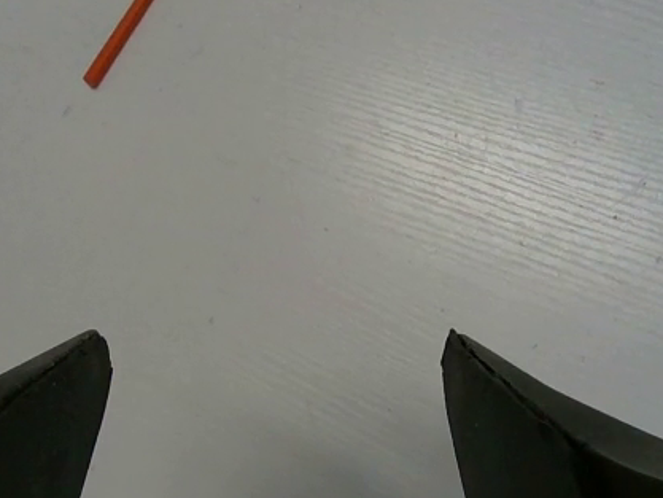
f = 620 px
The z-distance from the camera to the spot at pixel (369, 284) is 11.2 inches.
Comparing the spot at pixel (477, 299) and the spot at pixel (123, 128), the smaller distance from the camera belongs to the spot at pixel (477, 299).
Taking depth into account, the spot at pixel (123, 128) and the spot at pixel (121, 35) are 1.9 inches apart.
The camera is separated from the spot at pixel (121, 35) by 13.0 inches.
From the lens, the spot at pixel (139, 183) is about 12.7 inches away.
